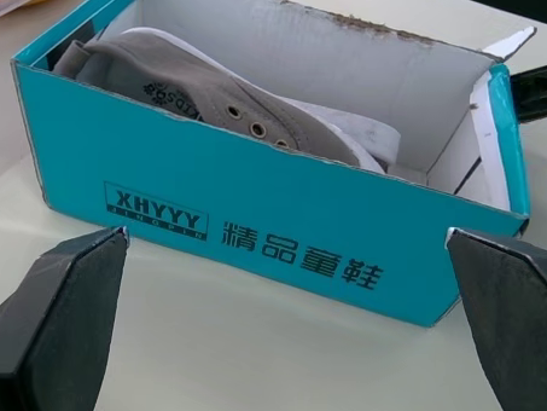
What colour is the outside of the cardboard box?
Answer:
teal blue
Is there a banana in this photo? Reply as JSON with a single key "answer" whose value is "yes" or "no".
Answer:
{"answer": "no"}
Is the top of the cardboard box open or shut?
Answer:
open
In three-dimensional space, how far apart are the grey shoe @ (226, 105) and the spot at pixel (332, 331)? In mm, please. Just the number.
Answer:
128
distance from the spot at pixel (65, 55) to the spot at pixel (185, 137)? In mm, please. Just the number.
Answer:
79
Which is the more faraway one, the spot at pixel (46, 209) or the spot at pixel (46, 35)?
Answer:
spot at pixel (46, 209)
